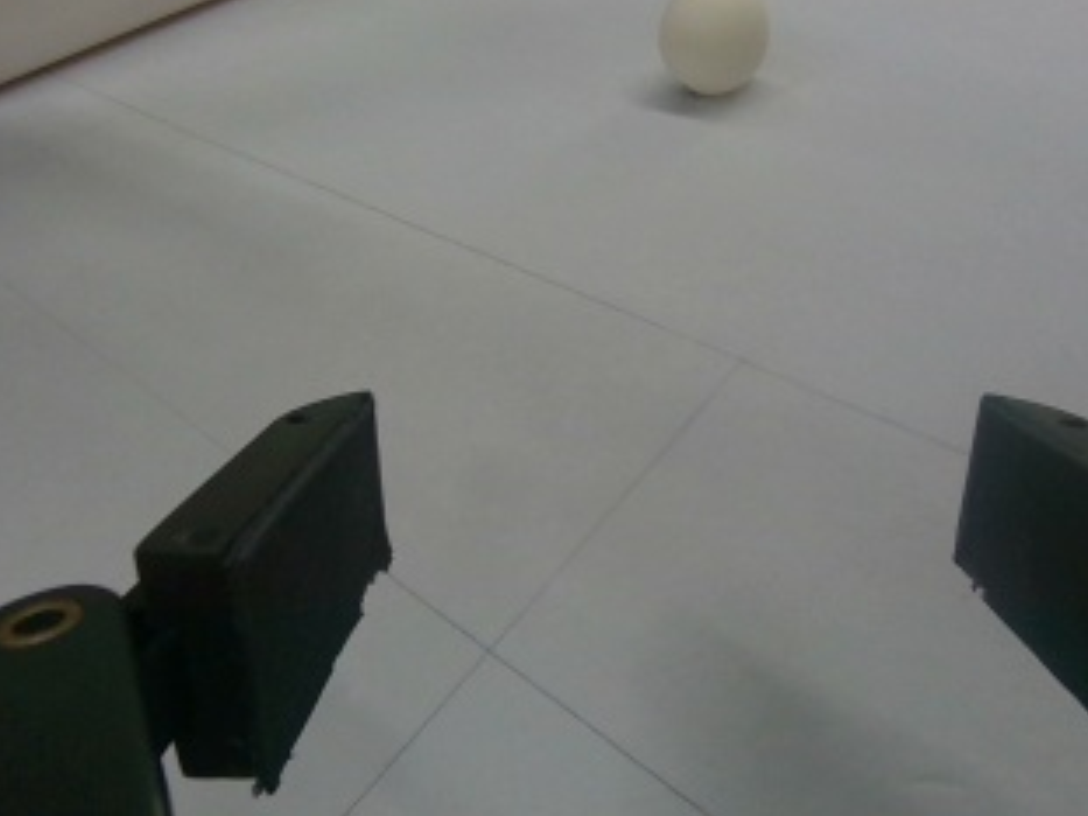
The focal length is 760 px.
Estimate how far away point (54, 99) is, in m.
0.35
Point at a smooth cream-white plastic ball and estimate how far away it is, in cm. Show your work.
Pixel: (711, 33)
Endpoints: (659, 36), (767, 36)
Span in the image = 767 - 659 = 108 px
Actual span ~ 3.8 cm
Depth = focal length * actual span / span in the image = 760 * 3.8 / 108 = 26.7 cm
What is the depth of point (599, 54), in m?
0.33
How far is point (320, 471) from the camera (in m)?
0.08
